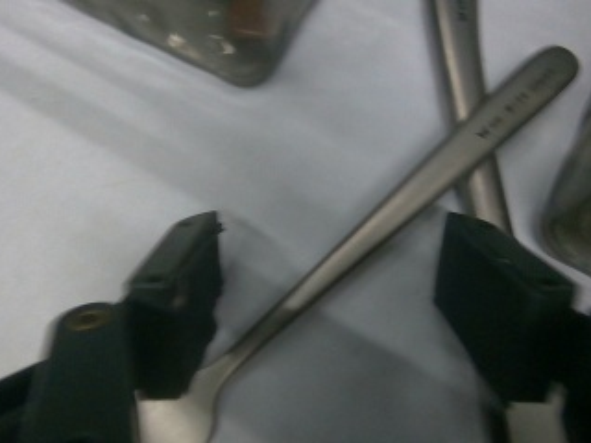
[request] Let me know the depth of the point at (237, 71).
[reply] 11.2 cm or so.
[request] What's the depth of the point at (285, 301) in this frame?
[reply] Depth: 10.3 cm.
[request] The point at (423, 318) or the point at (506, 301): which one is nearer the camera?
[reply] It looks like the point at (506, 301) is nearer.
